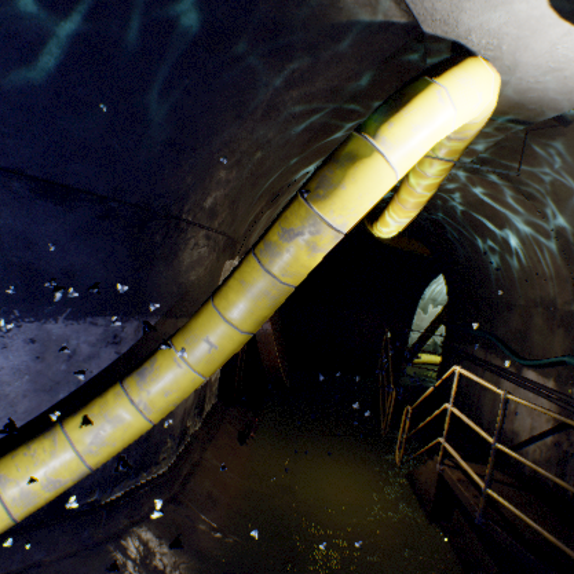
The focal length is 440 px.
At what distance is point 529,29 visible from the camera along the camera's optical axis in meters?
2.76

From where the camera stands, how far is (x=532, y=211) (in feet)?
18.6

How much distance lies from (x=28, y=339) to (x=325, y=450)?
6.10 meters

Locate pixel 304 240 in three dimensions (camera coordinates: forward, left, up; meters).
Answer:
(2.77, -0.11, 0.30)

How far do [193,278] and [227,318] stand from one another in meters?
1.41

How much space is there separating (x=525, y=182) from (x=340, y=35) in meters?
3.35

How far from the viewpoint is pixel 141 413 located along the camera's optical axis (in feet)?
9.92

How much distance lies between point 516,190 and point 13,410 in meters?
5.83

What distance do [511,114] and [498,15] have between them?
4.72ft

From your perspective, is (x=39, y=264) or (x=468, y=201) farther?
(x=468, y=201)

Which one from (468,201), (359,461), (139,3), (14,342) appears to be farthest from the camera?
(359,461)

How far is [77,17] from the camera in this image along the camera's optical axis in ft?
8.19

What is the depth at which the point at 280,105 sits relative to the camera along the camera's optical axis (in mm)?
3669

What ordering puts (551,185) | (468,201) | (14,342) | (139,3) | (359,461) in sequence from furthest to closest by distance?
(359,461) > (468,201) > (551,185) > (14,342) > (139,3)

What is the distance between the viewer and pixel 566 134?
412 centimetres

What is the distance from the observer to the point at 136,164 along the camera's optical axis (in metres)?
3.25

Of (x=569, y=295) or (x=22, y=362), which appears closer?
(x=22, y=362)

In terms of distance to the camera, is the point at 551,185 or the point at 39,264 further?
the point at 551,185

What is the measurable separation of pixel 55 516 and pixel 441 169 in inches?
188

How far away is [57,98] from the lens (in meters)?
2.72

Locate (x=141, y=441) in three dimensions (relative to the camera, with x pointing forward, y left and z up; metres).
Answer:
(4.10, 1.36, -1.43)

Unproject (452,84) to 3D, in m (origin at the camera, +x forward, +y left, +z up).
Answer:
(2.62, -0.99, 1.21)

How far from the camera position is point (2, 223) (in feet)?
9.29
